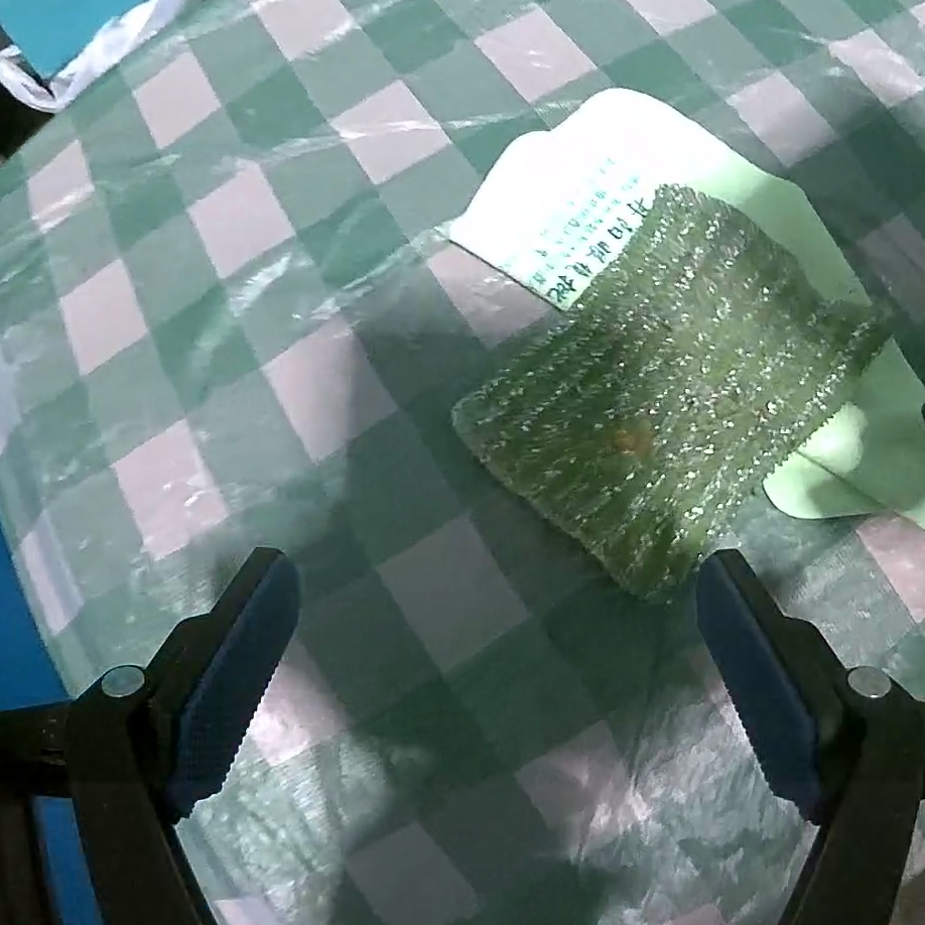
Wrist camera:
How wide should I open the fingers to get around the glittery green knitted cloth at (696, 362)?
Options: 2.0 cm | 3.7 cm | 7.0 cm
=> 7.0 cm
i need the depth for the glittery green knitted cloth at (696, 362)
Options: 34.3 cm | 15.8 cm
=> 15.8 cm
